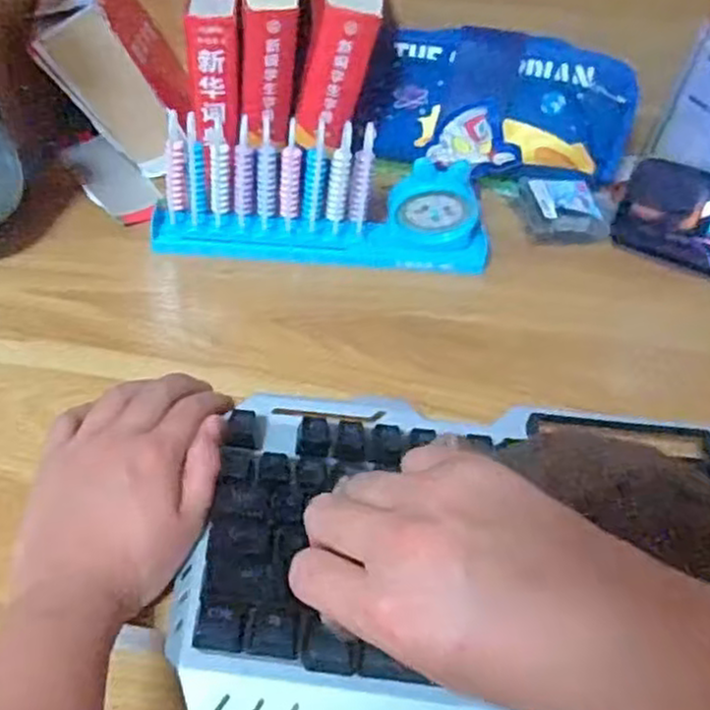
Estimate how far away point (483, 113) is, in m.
0.575
